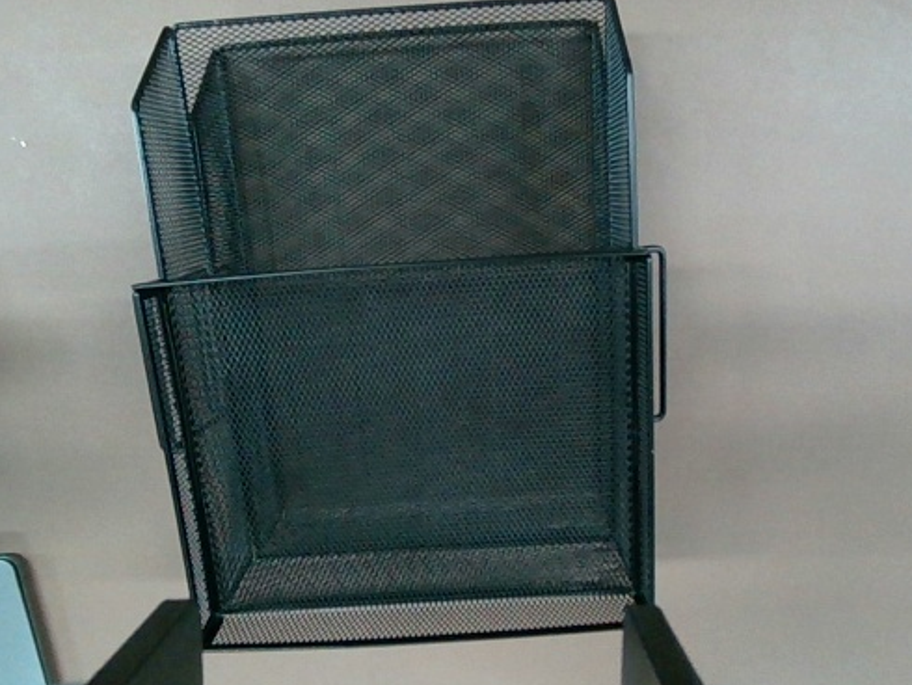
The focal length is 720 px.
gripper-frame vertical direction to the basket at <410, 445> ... Down
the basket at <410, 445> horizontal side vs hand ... Left
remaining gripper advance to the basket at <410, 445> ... 35 centimetres
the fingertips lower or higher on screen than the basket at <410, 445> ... Lower
